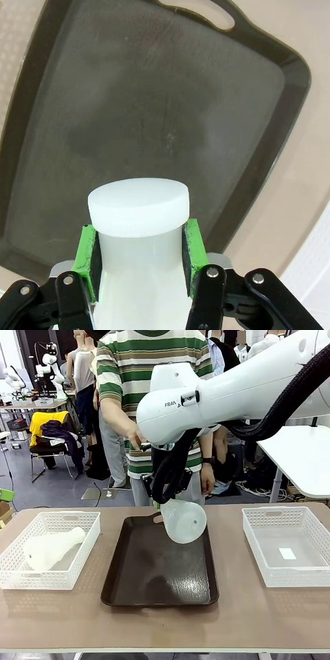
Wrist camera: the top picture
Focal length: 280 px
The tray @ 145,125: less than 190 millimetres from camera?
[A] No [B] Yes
[A]
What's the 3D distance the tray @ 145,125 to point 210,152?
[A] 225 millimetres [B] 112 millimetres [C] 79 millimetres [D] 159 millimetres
[C]
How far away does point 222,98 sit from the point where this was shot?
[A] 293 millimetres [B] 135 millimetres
[A]
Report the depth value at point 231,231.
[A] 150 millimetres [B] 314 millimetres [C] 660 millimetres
[B]
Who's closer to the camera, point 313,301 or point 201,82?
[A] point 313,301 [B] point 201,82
[B]
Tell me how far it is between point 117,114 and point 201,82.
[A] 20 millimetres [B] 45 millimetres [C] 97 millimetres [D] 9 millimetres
[C]
